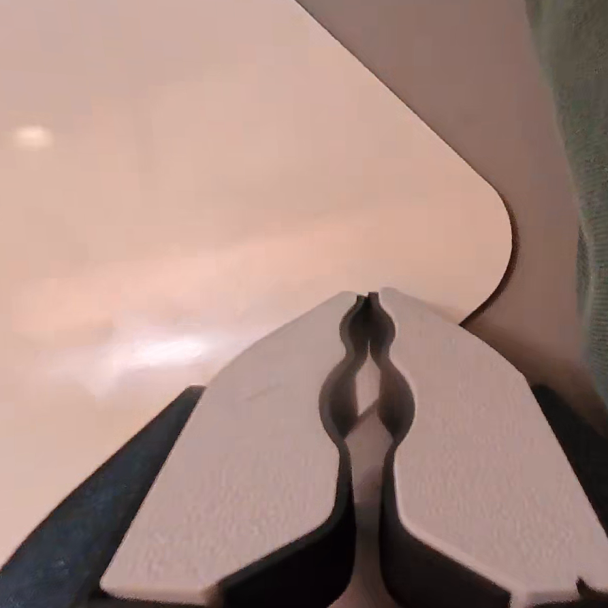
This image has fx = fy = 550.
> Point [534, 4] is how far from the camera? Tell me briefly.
The distance from the camera to point [534, 4] is 12.5 centimeters.
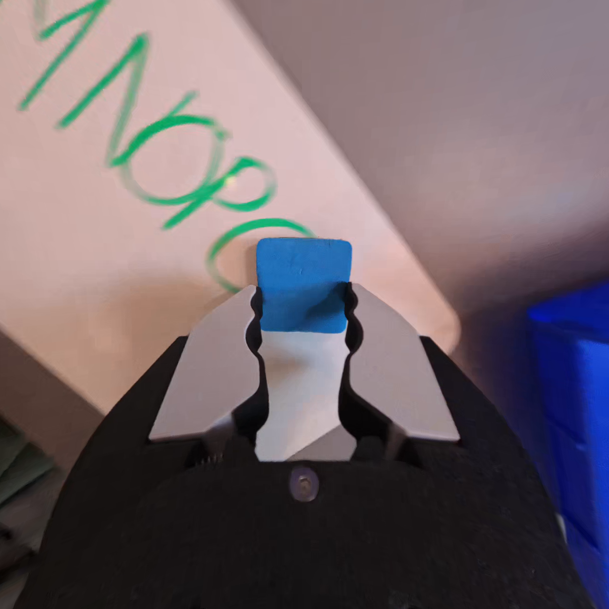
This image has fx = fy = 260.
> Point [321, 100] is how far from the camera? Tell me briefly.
The distance from the camera to point [321, 100] is 13.2 centimeters.
